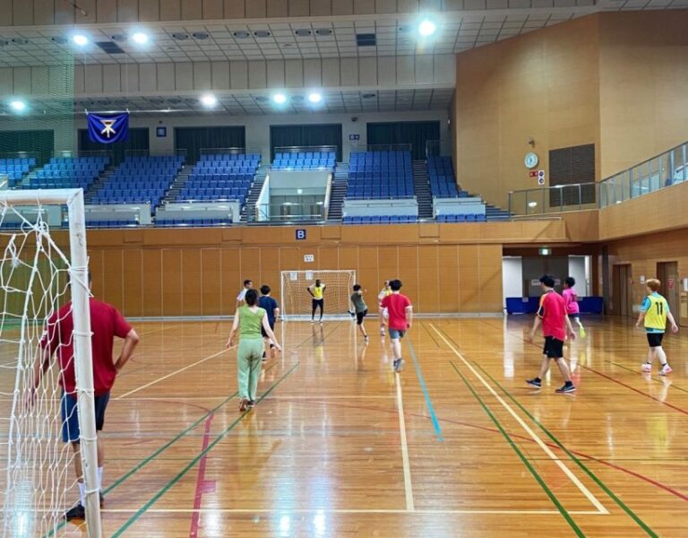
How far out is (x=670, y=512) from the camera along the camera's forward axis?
15.2ft

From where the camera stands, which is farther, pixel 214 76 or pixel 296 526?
pixel 214 76

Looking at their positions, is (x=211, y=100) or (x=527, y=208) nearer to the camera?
(x=527, y=208)

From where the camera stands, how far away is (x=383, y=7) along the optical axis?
80.7 ft

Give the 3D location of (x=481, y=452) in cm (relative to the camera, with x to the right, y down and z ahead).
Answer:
(140, 186, 627)

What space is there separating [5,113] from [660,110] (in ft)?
84.1

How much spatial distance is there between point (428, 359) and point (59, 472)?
29.1 ft

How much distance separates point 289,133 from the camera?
37.1m

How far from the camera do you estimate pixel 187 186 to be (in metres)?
32.9

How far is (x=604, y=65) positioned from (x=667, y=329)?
473 inches

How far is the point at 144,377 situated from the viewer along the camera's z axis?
11.6 metres

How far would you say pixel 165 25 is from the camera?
25.3 meters

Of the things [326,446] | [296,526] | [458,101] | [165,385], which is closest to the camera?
[296,526]

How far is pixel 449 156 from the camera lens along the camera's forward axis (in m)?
35.1

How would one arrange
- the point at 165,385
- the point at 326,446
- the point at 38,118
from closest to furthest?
the point at 326,446, the point at 165,385, the point at 38,118

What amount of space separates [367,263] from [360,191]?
17.5ft

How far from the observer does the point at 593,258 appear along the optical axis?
28.3 m

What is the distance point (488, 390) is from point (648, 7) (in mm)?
22613

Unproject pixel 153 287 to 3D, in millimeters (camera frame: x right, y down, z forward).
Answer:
(-8777, 847, 28453)

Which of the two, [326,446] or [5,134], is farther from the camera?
[5,134]

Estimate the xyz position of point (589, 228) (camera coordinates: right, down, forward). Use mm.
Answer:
(10454, -1733, 26234)

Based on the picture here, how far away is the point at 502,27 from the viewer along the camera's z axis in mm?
26953

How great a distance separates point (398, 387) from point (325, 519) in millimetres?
5497
